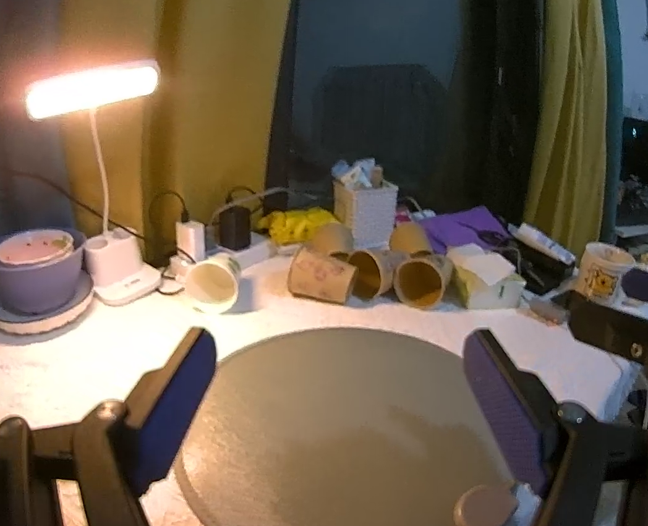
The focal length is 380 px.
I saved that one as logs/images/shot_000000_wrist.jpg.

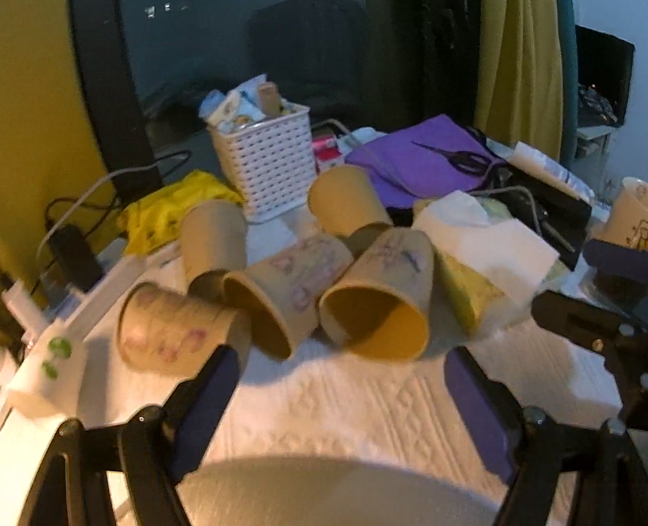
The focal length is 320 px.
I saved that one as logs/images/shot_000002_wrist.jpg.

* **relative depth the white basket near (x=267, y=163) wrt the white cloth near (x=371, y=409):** 141 mm
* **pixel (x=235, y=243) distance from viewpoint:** 262 mm
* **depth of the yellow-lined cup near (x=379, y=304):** 223 mm
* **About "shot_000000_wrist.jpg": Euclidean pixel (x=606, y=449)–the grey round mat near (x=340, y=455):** 257 mm
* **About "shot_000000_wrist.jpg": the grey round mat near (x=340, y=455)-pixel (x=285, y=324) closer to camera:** The grey round mat near (x=340, y=455)
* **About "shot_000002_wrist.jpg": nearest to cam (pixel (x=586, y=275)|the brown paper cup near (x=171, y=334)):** The brown paper cup near (x=171, y=334)
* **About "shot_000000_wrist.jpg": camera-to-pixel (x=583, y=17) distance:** 841 mm
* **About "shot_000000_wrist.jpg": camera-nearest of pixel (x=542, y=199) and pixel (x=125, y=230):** Pixel (x=125, y=230)
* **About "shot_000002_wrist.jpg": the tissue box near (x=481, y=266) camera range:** 195 mm
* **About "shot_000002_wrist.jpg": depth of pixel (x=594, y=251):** 144 mm
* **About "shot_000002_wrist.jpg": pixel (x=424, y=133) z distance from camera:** 408 mm
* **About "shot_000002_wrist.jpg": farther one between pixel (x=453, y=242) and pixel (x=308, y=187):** Pixel (x=308, y=187)
